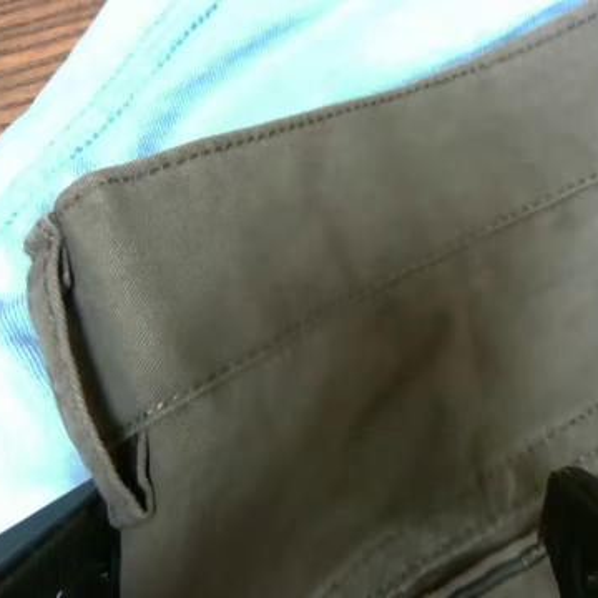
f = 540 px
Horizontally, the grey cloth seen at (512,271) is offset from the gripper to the right.
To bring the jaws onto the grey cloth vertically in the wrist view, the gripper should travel 22 millimetres up.
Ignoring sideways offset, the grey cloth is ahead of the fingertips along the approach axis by 50 millimetres.
